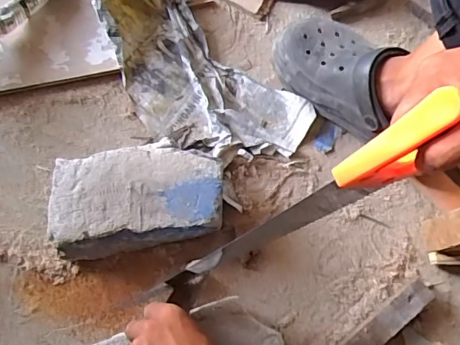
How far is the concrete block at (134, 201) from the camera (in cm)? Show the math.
Endpoints: (47, 213), (222, 184)
Actual size ~ 22.0 cm
Size in pixels = sqrt((222 - 47)**2 + (213 - 184)**2) = 177 px
Focal length ~ 460 px
Distance from the camera = focal length * actual size / size in pixels = 460 * 22.0 / 177 = 57.2 cm
